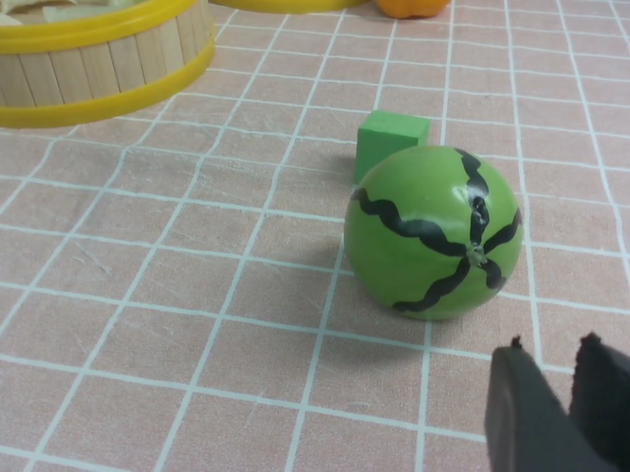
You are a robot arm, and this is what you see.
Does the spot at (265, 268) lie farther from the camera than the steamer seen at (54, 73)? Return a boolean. false
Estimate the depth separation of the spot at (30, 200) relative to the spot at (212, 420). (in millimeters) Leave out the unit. 108
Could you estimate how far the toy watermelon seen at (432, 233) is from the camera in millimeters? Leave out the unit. 229
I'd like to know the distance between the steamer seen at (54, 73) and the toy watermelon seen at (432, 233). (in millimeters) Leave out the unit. 285
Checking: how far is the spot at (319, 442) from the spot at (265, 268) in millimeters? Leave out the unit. 100
